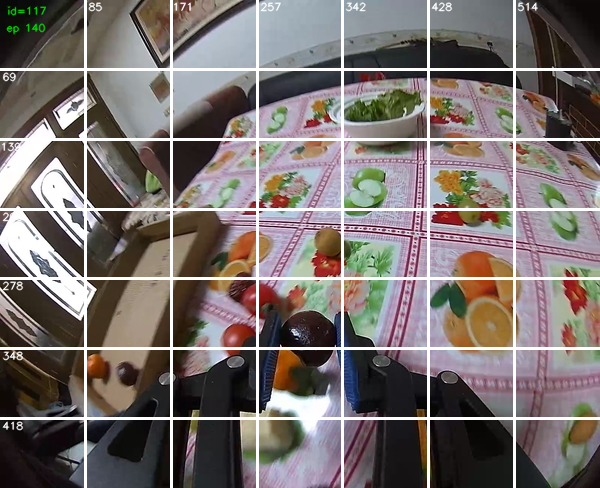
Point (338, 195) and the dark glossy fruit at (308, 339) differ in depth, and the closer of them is the dark glossy fruit at (308, 339).
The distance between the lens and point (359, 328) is 0.16 m.
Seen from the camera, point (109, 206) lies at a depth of 2.15 m.
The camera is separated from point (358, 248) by 0.21 m.
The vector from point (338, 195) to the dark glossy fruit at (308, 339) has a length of 0.20 m.
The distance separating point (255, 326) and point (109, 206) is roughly 3.27 m.
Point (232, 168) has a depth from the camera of 0.43 m.
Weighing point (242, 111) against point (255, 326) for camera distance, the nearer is point (255, 326).
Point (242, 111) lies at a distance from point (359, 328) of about 1.89 m.
